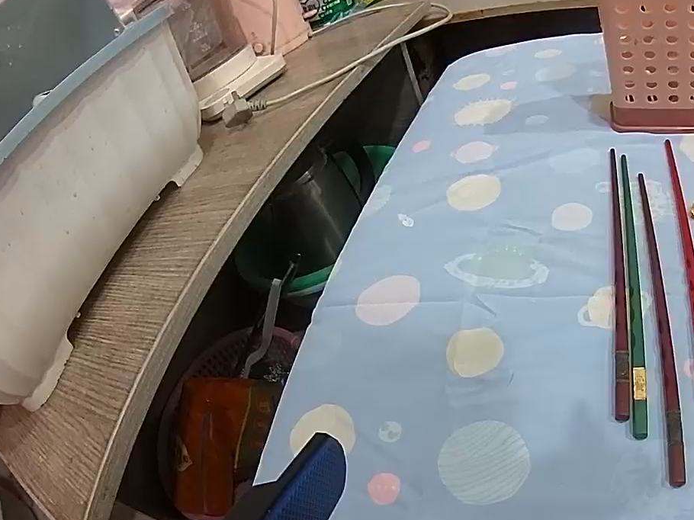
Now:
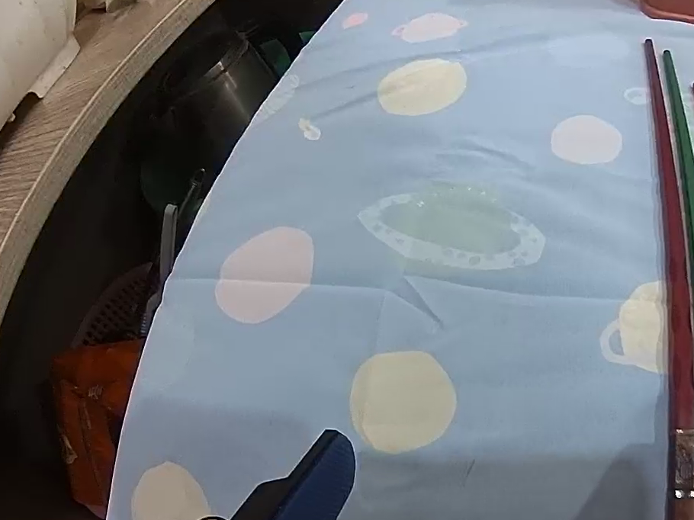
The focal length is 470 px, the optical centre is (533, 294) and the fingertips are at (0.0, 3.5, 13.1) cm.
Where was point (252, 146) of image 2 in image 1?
[365, 229]
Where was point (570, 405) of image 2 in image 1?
[563, 345]
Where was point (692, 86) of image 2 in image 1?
[637, 176]
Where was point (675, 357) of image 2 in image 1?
[617, 320]
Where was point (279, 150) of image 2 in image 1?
[387, 232]
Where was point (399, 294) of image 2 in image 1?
[471, 303]
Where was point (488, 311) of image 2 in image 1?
[520, 306]
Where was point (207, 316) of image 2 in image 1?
[350, 324]
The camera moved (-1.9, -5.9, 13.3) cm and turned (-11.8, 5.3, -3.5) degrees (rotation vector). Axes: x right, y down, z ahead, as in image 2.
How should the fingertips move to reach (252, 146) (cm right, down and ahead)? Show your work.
Same point in image 1: (365, 229)
Lens distortion: too large to triangulate
Estimated depth ≈ 20.4 cm
Right of the camera ≈ -14.7 cm
Down from the camera ≈ -7.7 cm
Offset = (right, down, depth) − fingertips = (-14.7, -7.7, 20.4) − (0.0, 3.5, 13.1) = (-14.7, -11.2, 7.3) cm
Is that point where the fingertips would close? no
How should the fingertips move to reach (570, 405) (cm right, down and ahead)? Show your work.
Same point in image 1: (563, 345)
Lens distortion: small
Without the rotation = (563, 345) rotated by (11.8, -5.3, 3.5) degrees = (519, 248)
Parallax in y = 248 − 405 = -157 px
Pixels from centre = 248 − 294 = -46 px
Depth = (focal length × move down − pixels from centre × move ahead) / parallax = (470 × (-5.9) − (-46) × 13.3) / (-157) = (-2773 − (-611.8)) / (-157) = -2161.2 / (-157) = 13.8 cm
Right of the camera = (x − centre x) × depth / focal length = (570 − 533) × 13.8 / 470 = 1.1 cm
Down from the camera = (y − centre y) × depth / focal length = (405 − 294) × 13.8 / 470 = 3.3 cm
Offset = (right, down, depth) − fingertips = (1.1, 3.3, 13.8) − (0.0, 3.5, 13.1) = (1.1, -0.2, 0.7) cm
Is that point where the fingertips would close? maybe
